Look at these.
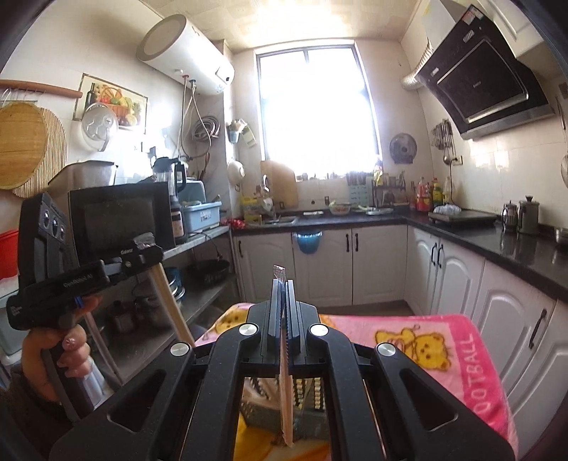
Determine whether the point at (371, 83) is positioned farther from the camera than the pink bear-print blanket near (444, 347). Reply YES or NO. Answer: YES
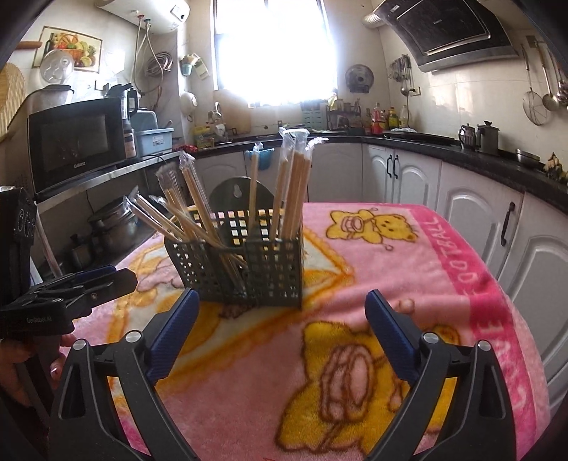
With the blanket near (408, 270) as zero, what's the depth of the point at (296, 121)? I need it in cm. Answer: 146.5 cm
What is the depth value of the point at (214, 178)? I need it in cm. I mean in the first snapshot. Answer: 175.5 cm
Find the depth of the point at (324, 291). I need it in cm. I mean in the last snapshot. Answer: 29.8 cm
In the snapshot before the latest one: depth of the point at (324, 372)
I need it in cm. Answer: 6.5 cm
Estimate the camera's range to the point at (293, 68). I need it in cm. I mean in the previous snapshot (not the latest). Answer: 188.7 cm
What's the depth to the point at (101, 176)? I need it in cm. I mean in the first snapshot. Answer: 52.0 cm
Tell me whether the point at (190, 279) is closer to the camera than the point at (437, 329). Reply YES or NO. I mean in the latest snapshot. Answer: NO
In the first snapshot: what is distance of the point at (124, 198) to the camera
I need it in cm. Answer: 57.3 cm
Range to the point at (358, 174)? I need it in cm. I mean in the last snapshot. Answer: 145.9 cm
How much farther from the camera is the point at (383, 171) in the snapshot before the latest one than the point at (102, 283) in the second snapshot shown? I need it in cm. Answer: 167.2 cm
